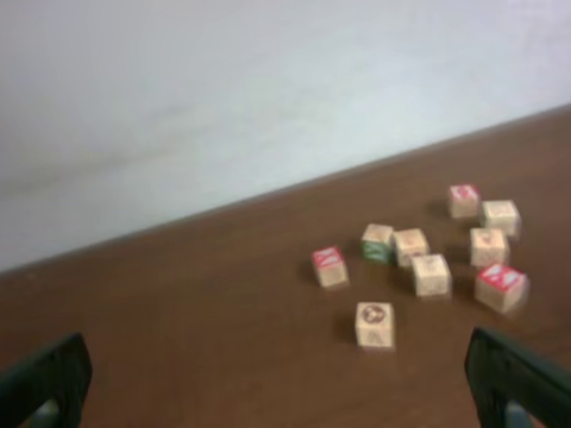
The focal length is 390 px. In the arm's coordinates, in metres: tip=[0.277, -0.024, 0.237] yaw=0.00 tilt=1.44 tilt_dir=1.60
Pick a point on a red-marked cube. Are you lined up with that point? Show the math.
Red-marked cube: pixel (328, 257)
Going straight down, the gripper lands: below the image
Error right in the image: about 0.008 m
Error up in the image: about 0.277 m
Image right, in the arm's axes = (cos(yaw), sin(yaw)) = (cos(0.00), sin(0.00)) = (1.000, 0.000)
Image up, in the arm's axes = (-sin(yaw), cos(yaw)) = (0.000, 1.000)
Move = error right * image right + error up * image up = 0.008 * (1.000, 0.000) + 0.277 * (0.000, 1.000) = (0.008, 0.277) m
New position = tip + move = (0.277, -0.024) + (0.008, 0.277) = (0.285, 0.253) m
Length of the move = sqrt(0.008^2 + 0.277^2) = 0.277 m
Lined up (within 0.02 m)? 0.277 >= 0.02, so no
